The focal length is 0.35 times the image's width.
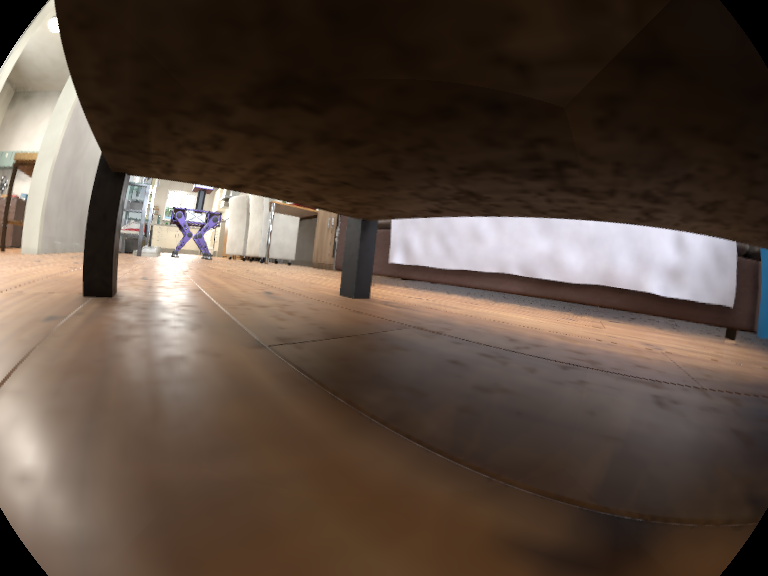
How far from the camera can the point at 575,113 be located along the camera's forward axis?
10.0 centimetres

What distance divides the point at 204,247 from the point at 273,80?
309.7cm

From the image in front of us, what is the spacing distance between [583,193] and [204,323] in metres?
0.40

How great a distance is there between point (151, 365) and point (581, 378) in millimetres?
306

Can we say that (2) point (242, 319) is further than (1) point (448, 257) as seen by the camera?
No

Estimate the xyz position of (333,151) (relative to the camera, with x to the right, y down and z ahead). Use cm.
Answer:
(-4.5, -12.3, 21.5)

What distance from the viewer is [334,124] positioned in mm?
166

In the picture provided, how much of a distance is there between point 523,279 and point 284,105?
89.1cm

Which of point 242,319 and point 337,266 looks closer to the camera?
point 242,319

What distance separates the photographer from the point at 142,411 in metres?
0.07

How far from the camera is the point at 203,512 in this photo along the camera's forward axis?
4.1 cm

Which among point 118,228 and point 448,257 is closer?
point 118,228

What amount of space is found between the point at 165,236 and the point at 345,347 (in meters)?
9.61

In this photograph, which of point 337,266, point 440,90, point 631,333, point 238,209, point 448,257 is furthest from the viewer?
point 238,209

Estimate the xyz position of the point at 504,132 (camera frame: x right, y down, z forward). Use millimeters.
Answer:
(81, -104, 145)

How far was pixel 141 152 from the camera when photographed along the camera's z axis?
17.0 cm

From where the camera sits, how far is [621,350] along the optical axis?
10.09 inches

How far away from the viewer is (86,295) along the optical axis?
0.19 metres

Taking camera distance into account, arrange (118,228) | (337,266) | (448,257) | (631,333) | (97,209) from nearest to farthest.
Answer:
(97,209) < (118,228) < (631,333) < (448,257) < (337,266)

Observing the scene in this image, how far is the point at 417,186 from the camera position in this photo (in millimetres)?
296

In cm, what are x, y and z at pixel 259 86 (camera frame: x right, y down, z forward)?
(-7.3, -11.9, 11.3)

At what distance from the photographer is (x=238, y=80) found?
0.10m

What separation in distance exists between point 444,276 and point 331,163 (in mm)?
862
